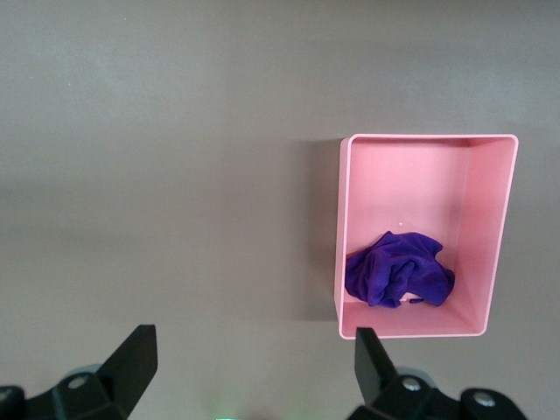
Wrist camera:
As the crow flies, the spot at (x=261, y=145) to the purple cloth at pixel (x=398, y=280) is 32.2 centimetres.
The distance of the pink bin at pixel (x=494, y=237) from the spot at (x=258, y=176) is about 39.0 centimetres.
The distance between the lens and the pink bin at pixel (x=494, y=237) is 52.9 centimetres.
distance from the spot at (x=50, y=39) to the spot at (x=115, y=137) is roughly 16.8 centimetres
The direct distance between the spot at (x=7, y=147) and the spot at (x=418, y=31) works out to 68.6 centimetres.
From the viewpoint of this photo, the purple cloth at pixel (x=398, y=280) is 56.8 centimetres away.
